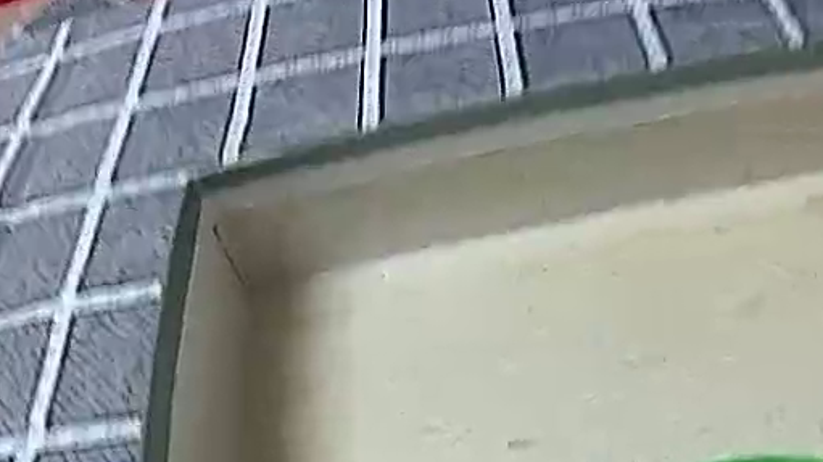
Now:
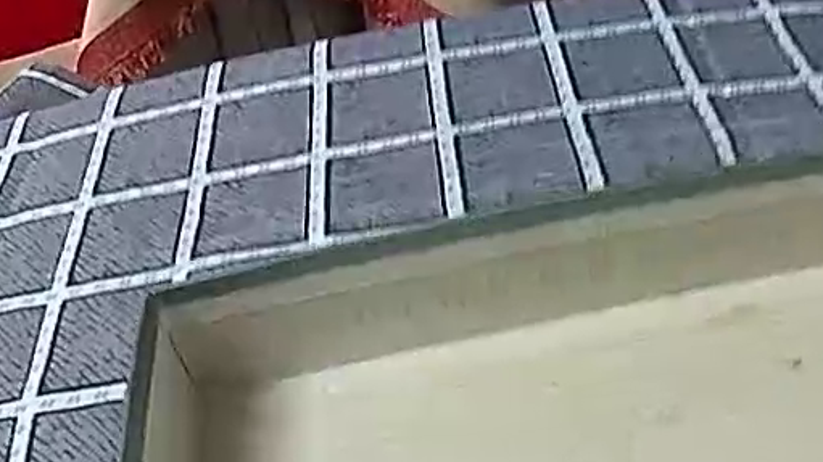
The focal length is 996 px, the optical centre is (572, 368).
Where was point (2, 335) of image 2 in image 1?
[41, 237]
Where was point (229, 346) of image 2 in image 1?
[276, 237]
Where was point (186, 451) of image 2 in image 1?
[227, 342]
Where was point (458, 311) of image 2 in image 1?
[519, 196]
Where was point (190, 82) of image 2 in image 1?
out of view
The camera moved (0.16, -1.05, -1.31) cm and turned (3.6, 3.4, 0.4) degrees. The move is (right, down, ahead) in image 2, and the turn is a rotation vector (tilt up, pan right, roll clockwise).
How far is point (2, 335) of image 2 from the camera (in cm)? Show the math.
In image 1: (41, 237)
Lens distortion: too large to triangulate
Depth ≈ 24.7 cm
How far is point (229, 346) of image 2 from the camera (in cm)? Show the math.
In image 1: (276, 237)
Lens distortion: too large to triangulate
Depth ≈ 21.4 cm
